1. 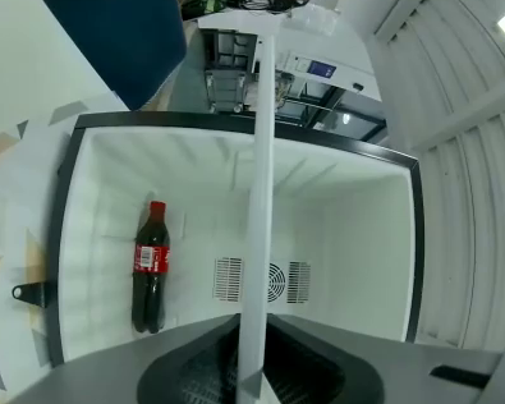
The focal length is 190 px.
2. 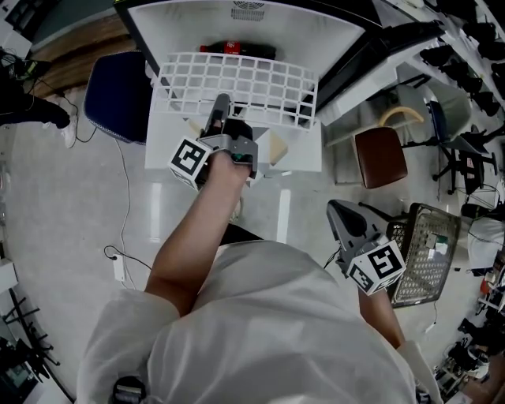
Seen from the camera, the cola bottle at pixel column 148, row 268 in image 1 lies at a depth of 0.29m.
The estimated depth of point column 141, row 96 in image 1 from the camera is 0.49m.
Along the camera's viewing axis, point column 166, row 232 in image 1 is 0.33m out.
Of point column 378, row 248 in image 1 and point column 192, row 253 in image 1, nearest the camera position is point column 378, row 248 in image 1.
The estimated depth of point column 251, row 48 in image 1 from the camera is 2.41m.
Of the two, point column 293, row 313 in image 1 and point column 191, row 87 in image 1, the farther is point column 191, row 87 in image 1.
